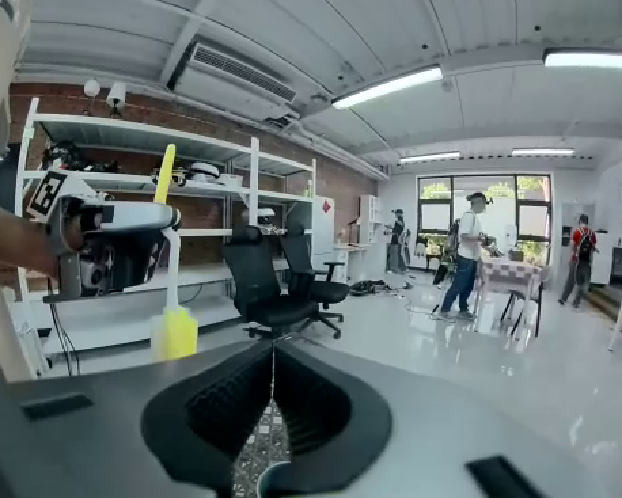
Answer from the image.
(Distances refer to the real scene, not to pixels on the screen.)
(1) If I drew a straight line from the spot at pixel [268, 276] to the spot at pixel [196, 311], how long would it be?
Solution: About 0.88 metres, straight-line.
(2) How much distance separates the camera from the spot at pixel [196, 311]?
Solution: About 1.89 metres from the camera.
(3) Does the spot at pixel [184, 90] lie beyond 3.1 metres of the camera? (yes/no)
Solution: No.
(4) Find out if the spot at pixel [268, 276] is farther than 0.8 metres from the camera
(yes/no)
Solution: Yes.
